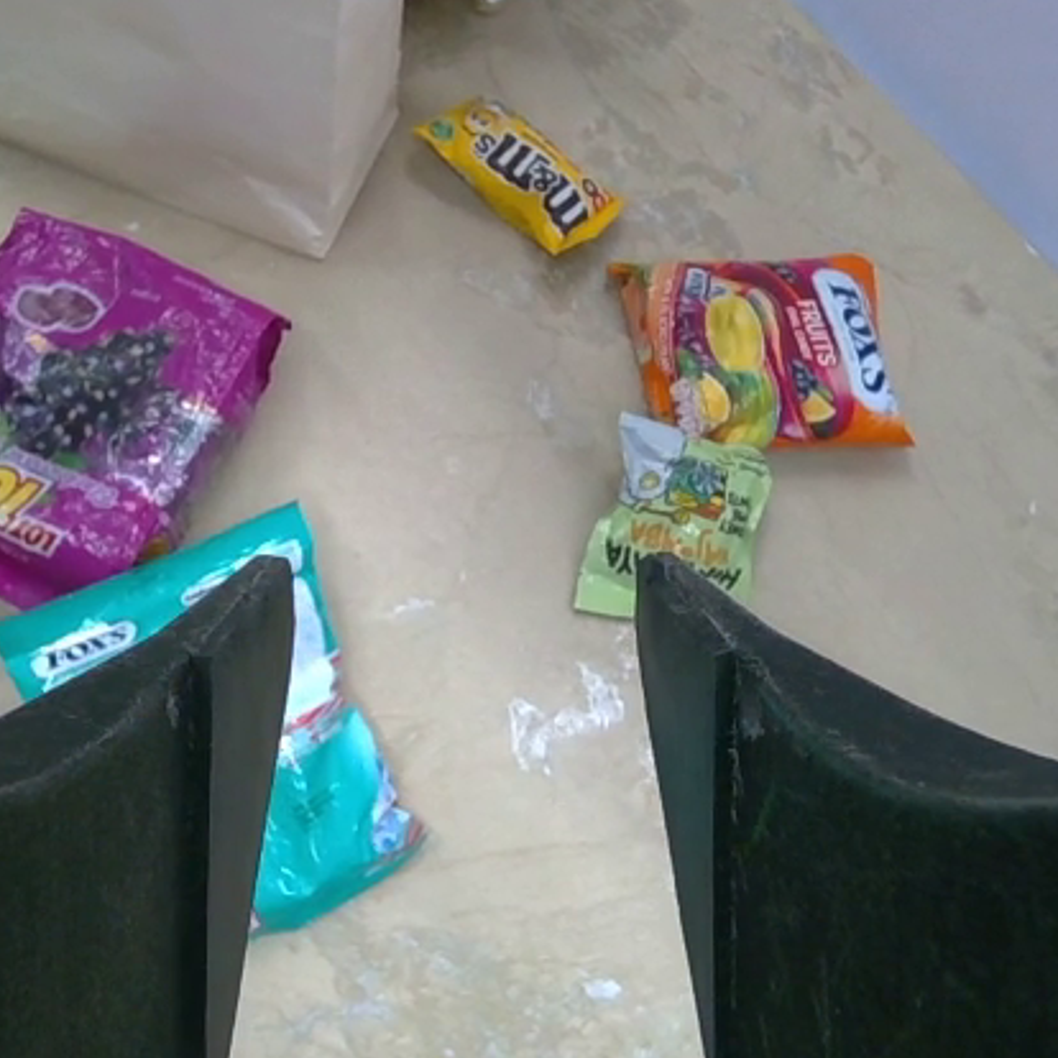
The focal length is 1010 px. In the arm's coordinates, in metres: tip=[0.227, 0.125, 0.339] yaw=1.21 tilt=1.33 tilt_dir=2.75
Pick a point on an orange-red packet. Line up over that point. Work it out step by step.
Orange-red packet: pixel (757, 351)
Going straight down, the gripper lands at: (370, 805)
Error right in the image ~ 0.193 m
Error up in the image ~ 0.230 m
Image right, in the arm's axes = (cos(yaw), sin(yaw)) = (cos(1.21), sin(1.21)) = (0.353, 0.936)
Image up, in the arm's axes = (-sin(yaw), cos(yaw)) = (-0.936, 0.353)
Move = error right * image right + error up * image up = 0.193 * (0.353, 0.936) + 0.230 * (-0.936, 0.353) = (-0.147, 0.262) m
Target = tip + move = (0.227, 0.125) + (-0.147, 0.262) = (0.080, 0.387) m
Length of the move = sqrt((-0.147)**2 + 0.262**2) = 0.300 m
Lined up before moving (within 0.02 m)? 0.300 >= 0.02, so no
